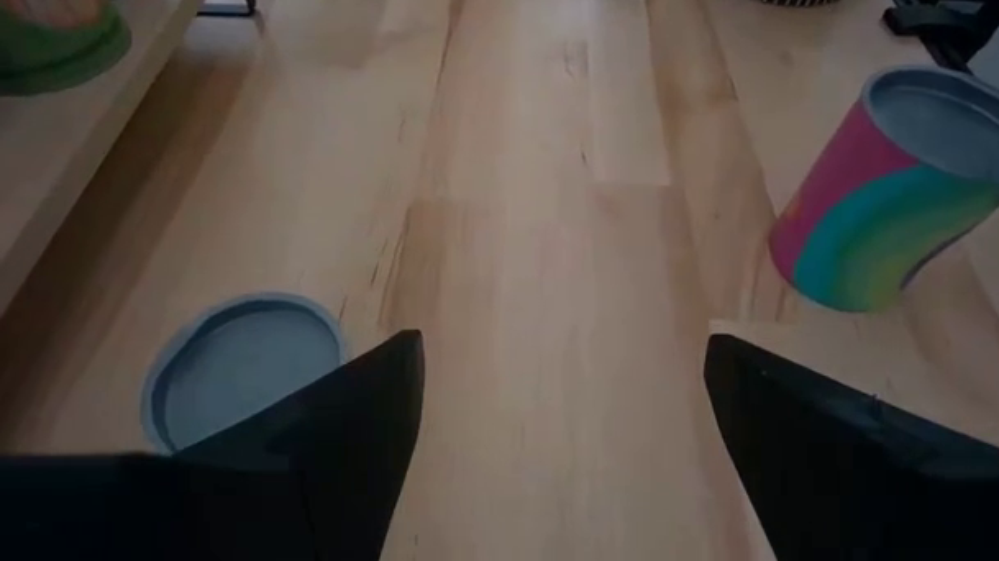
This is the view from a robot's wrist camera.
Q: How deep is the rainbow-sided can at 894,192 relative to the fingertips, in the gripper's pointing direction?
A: 0.089 metres.
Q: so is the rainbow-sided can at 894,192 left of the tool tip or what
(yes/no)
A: No.
